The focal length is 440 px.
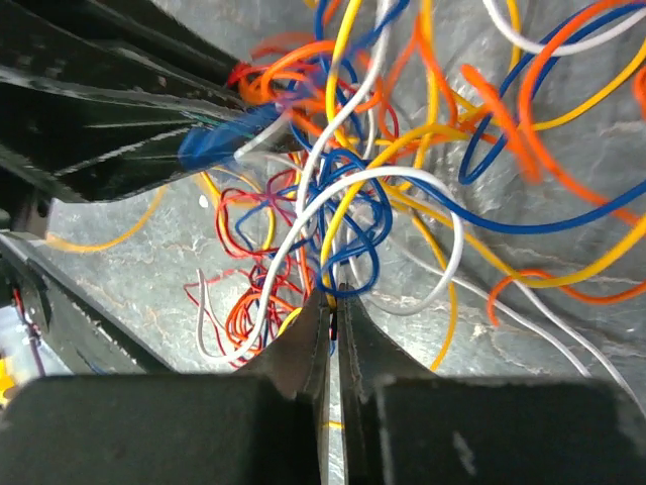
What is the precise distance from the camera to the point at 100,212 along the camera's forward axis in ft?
1.112

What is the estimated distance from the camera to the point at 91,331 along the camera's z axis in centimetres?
44.1

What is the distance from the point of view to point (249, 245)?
225mm

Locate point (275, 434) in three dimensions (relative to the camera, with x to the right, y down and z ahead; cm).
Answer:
(-0.4, 1.7, 4.0)

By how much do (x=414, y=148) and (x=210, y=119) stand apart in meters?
0.066

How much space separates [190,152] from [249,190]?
0.201ft

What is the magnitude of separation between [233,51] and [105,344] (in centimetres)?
34.0

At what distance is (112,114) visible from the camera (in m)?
0.132

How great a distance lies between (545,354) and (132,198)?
0.262m

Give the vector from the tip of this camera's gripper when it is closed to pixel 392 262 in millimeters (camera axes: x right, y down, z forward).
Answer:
(23, -10, 19)

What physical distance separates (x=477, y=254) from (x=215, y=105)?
0.096 m

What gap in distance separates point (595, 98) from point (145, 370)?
37.8 centimetres

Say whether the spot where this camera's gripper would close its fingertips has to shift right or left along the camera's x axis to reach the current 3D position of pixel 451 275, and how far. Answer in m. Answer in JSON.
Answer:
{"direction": "right", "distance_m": 0.039}

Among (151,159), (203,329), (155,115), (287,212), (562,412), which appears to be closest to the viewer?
(562,412)

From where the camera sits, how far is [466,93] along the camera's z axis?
131 mm

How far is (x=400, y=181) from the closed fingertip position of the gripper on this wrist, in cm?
4.5

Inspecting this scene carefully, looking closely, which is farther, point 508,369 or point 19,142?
point 508,369

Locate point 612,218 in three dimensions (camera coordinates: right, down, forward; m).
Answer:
(0.079, -0.006, 0.115)

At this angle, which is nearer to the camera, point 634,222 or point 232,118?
point 634,222

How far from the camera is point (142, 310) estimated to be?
34.1cm

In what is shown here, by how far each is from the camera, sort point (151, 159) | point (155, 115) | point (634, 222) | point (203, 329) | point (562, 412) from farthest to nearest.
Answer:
point (203, 329) > point (151, 159) > point (155, 115) > point (634, 222) > point (562, 412)

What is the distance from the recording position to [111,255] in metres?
0.348

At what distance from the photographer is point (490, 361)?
0.153 metres

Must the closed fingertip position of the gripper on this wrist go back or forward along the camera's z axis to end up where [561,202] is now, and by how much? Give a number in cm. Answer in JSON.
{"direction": "back", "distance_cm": 2.7}

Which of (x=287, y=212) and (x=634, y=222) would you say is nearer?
(x=634, y=222)

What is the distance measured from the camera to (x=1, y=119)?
0.117 meters

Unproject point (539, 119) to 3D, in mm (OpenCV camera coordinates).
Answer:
(61, -34, 119)
